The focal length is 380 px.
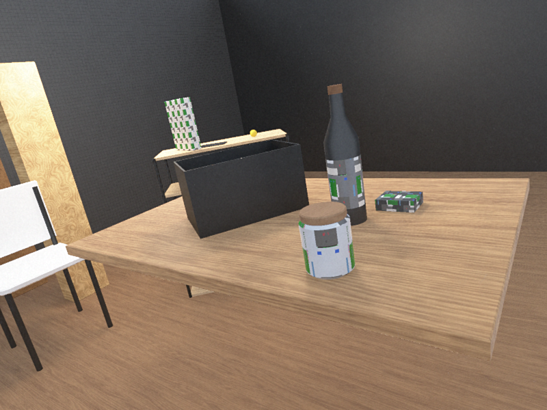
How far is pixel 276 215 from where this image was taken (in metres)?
0.984

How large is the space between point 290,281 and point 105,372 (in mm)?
1532

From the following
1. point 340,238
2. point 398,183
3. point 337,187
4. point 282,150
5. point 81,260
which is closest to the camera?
point 340,238

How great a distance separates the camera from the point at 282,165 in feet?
3.148

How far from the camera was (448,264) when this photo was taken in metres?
0.613

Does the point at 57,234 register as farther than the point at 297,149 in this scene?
Yes

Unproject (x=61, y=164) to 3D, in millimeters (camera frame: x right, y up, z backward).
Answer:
(-1336, 257, -2390)

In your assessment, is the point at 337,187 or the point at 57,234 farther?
the point at 57,234

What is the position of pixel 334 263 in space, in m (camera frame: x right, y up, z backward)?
(0.099, -0.095, -0.617)

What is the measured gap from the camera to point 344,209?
615 mm

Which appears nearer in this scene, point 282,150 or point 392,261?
point 392,261

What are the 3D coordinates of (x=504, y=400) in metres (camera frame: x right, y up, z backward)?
(0.775, -0.656, -1.272)

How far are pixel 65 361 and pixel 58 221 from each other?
893mm

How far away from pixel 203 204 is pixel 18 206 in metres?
1.717

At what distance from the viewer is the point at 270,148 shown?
1.146 meters

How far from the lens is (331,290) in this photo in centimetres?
59.8

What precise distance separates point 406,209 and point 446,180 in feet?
0.849

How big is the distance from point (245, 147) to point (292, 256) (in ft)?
1.570

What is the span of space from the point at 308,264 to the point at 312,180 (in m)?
0.671

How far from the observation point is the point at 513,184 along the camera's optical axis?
0.910m

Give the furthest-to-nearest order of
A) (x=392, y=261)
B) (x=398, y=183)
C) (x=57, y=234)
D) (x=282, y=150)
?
1. (x=57, y=234)
2. (x=398, y=183)
3. (x=282, y=150)
4. (x=392, y=261)

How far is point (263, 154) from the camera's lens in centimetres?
93.5

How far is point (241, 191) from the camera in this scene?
3.067 ft
